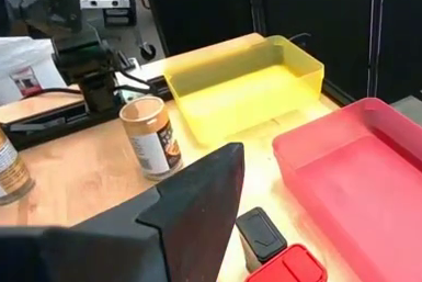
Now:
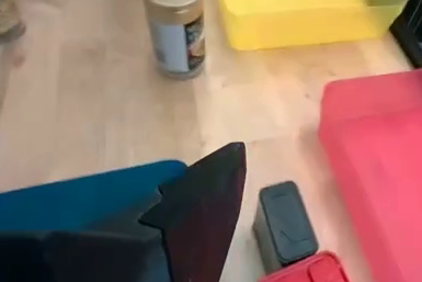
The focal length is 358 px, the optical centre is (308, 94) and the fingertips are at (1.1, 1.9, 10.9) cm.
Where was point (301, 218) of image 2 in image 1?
[269, 227]
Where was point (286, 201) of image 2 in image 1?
[256, 219]
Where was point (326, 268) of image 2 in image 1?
[296, 254]
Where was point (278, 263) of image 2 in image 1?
[258, 262]
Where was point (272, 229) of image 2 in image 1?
[249, 241]
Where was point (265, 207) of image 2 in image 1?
[241, 228]
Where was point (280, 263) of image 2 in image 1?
[259, 262]
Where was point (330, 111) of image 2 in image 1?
[282, 157]
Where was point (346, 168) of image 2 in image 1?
[312, 199]
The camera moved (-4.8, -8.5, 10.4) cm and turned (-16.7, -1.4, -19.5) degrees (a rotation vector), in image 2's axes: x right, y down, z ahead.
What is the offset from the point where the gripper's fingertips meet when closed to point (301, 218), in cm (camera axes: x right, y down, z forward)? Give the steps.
Match in image 1: (269, 227)
Lens distortion: small
Corrected for the turn = (269, 227) rotated by (16.7, 1.4, 19.5) degrees = (257, 101)
Shift in y = 101 - 218 = -117 px
Pixels from centre = 101 - 94 = 7 px
Depth = (focal length × move down - pixels from centre × move ahead) / shift = (358 × (-8.5) - 7 × 10.4) / (-117) = (-3043 - 72.8) / (-117) = -3115.8 / (-117) = 26.6 cm
Right of the camera = (x - centre x) × depth / focal length = (301 - 308) × 26.6 / 358 = -0.5 cm
Down from the camera = (y - centre y) × depth / focal length = (218 - 94) × 26.6 / 358 = 9.2 cm
From the fingertips = (right, down, depth) - fingertips = (-0.5, 9.2, 26.6) - (1.1, 1.9, 10.9) = (-1.6, 7.3, 15.7) cm
If I closed now, would that point be between the fingertips? no
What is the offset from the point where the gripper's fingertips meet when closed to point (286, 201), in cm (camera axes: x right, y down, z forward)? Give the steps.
Match in image 1: (256, 219)
Lens distortion: small
Corrected for the turn = (256, 219) rotated by (16.7, 1.4, 19.5) degrees = (247, 90)
Shift in y = 90 - 201 = -111 px
Pixels from centre = 90 - 94 = -4 px
Depth = (focal length × move down - pixels from centre × move ahead) / shift = (358 × (-8.5) - (-4) × 10.4) / (-111) = (-3043 - (-41.6)) / (-111) = -3001.4 / (-111) = 27.0 cm
Right of the camera = (x - centre x) × depth / focal length = (286 - 308) × 27.0 / 358 = -1.7 cm
Down from the camera = (y - centre y) × depth / focal length = (201 - 94) × 27.0 / 358 = 8.1 cm
From the fingertips = (right, down, depth) - fingertips = (-1.7, 8.1, 27.0) - (1.1, 1.9, 10.9) = (-2.8, 6.2, 16.1) cm
If I closed now, would that point be between the fingertips? no
